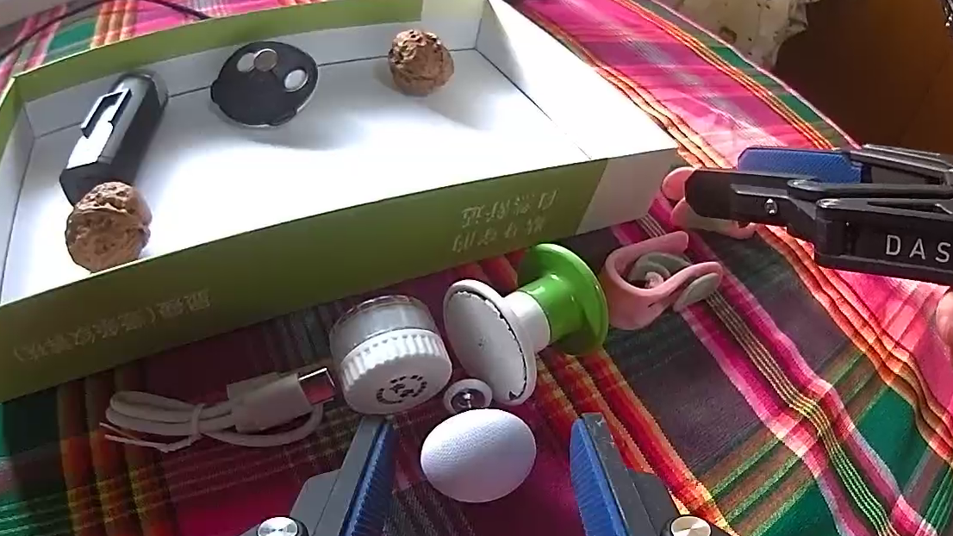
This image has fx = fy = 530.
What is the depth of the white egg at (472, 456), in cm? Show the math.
True size ≈ 2.6 cm
Edges: (420, 456), (536, 456)
Size in the image = 536 - 420 = 116 px
Distance = focal length · true size / size in the image = 530 · 2.6 / 116 = 11.9 cm
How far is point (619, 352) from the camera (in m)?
0.16
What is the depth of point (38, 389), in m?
0.11
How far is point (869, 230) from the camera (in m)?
0.12
